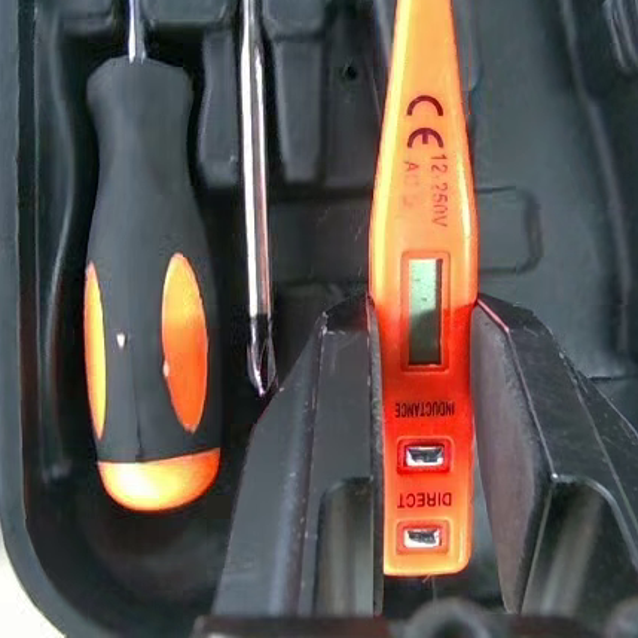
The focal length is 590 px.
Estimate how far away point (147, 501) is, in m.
0.098
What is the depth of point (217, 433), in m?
0.104
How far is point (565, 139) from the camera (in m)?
0.130
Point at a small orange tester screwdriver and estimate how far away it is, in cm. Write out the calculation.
Location: (424, 228)
Edge pixels: (371, 249), (476, 249)
Size in the image = 476 - 371 = 105 px
Actual size ≈ 1.7 cm
Depth = focal length * actual size / size in the image = 590 * 1.7 / 105 = 9.6 cm
